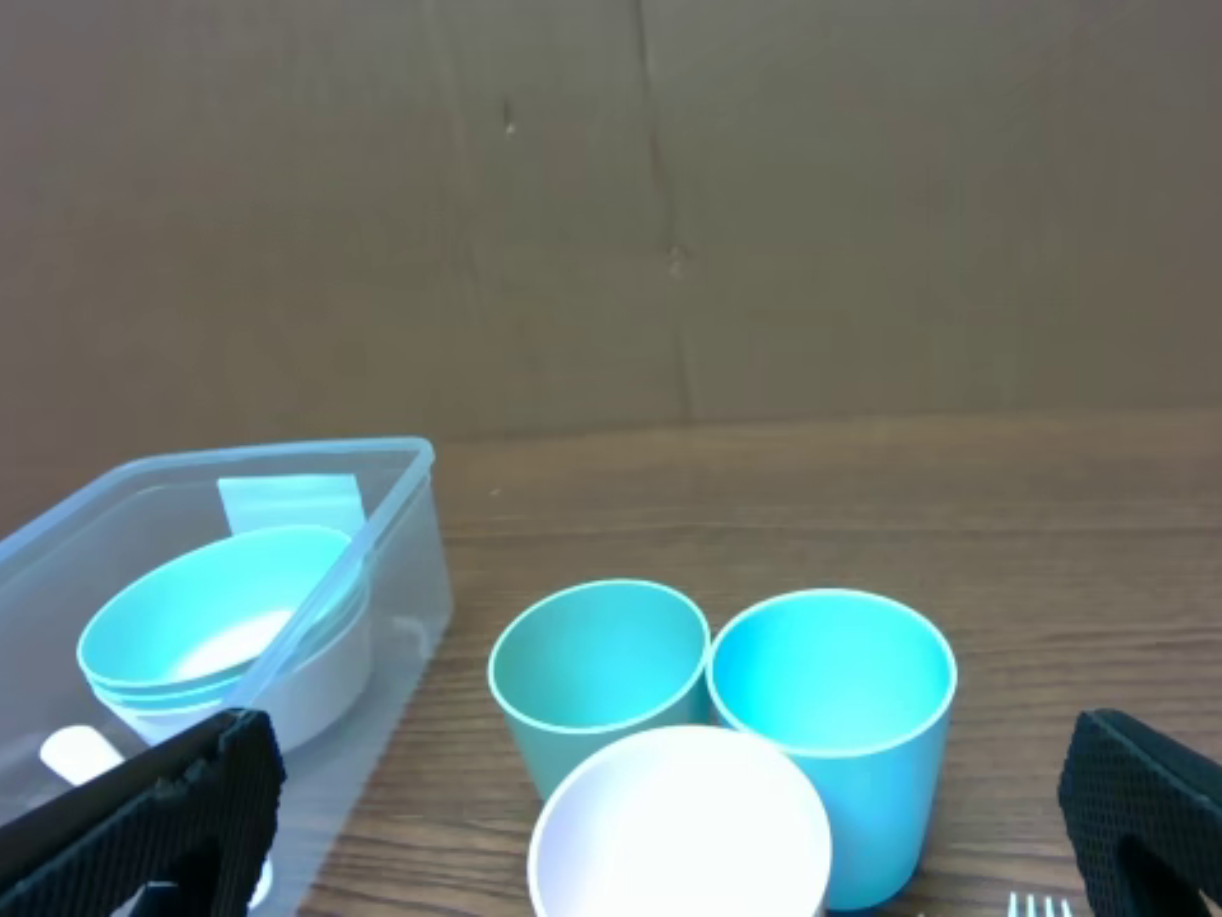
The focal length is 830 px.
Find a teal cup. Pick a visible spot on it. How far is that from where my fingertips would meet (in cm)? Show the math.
Where the fingertips would meet: at (657, 759), depth: about 9.5 cm
Teal cup: at (833, 663), depth: about 29.5 cm
Forward = object depth - fingertip depth = 29.5 - 9.5 = 20.0 cm
Right of the fingertips: about 6.2 cm
Down from the fingertips: about 3.9 cm
Total distance = sqrt(forward^2 + right^2 + down^2) = sqrt(20.0^2 + 6.2^2 + 3.9^2) = 21.3 cm
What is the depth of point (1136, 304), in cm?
54.2
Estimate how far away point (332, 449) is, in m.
0.428
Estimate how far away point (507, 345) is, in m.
0.632
